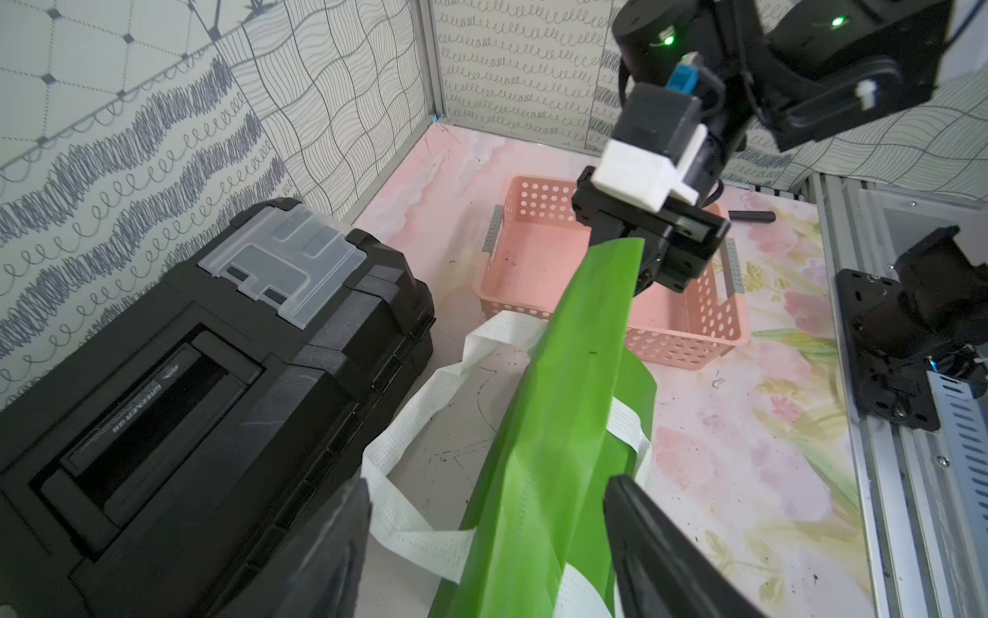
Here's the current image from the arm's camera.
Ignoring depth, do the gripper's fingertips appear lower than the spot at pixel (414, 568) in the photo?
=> No.
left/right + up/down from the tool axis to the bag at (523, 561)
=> Correction is 1 centimeter to the right and 7 centimeters down.
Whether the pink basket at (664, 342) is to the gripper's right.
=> Yes.
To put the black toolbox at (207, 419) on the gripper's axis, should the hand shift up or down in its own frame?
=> In the gripper frame, pointing straight at the black toolbox at (207, 419) requires the gripper to move down.
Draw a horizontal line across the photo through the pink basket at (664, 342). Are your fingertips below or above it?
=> In the photo, the fingertips are below the pink basket at (664, 342).
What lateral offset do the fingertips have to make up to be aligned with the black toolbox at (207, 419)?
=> That's 19 centimeters to the left.
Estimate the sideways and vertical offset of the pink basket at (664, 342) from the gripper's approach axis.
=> The sideways and vertical offset from the gripper's axis to the pink basket at (664, 342) is 20 centimeters to the right and 12 centimeters down.
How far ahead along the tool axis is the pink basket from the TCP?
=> It's 26 centimeters.
